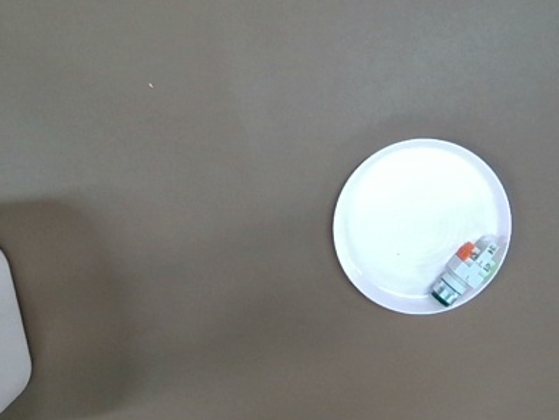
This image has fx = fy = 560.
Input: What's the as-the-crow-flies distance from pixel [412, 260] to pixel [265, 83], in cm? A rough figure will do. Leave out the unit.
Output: 24
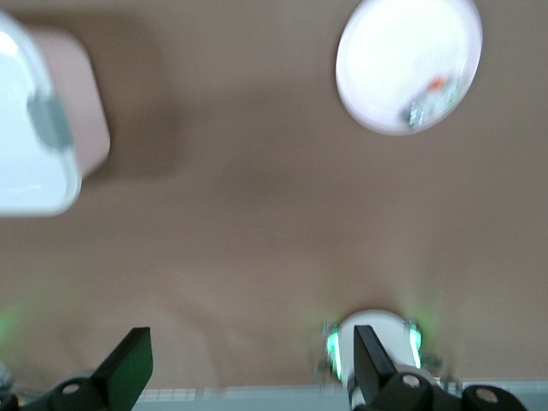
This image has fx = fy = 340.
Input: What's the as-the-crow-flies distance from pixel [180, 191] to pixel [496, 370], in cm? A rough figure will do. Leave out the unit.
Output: 75
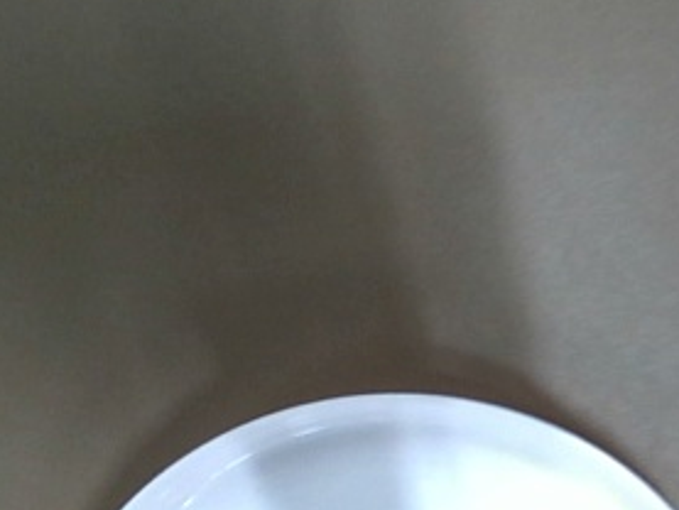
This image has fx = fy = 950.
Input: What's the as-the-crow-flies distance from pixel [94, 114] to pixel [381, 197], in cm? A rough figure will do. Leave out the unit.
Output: 7
